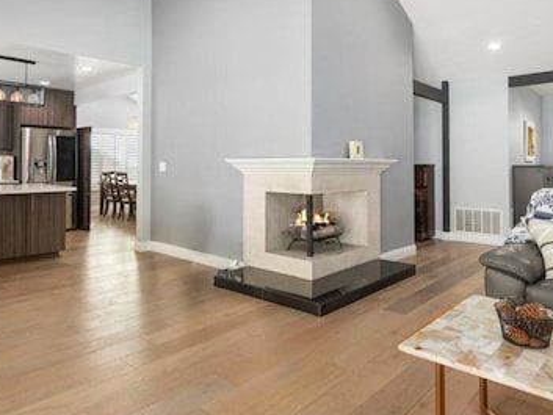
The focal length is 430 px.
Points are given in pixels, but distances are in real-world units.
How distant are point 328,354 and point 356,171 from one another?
2.09 m

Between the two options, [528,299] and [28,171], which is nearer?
[528,299]

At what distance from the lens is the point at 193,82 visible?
4.88 m

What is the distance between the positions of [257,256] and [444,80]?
459 cm

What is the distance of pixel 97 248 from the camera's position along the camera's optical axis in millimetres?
5785

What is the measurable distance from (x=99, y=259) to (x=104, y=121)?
18.6ft

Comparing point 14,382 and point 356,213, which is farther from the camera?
point 356,213

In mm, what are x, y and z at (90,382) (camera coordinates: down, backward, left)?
(900, -2312, 977)

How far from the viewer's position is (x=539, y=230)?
3.02 meters

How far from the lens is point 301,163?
3.77 meters

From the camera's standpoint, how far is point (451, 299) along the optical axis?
152 inches

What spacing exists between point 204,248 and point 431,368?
2948 mm

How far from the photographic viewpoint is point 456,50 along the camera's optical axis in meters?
6.06

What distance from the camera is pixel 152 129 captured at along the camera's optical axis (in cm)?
545

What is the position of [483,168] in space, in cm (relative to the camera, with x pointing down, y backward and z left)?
(-63, -668, -309)

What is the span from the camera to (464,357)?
1631 mm

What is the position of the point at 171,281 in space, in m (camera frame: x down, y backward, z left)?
(0.69, -4.23, 1.03)

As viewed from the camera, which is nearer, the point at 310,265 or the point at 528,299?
the point at 528,299

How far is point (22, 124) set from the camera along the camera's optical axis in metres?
6.70

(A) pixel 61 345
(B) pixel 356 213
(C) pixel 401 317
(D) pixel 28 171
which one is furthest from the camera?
(D) pixel 28 171

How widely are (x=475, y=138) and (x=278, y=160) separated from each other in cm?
419

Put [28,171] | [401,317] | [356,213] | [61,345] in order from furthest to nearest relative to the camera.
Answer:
[28,171]
[356,213]
[401,317]
[61,345]

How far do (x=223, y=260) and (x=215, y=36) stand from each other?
8.08 ft
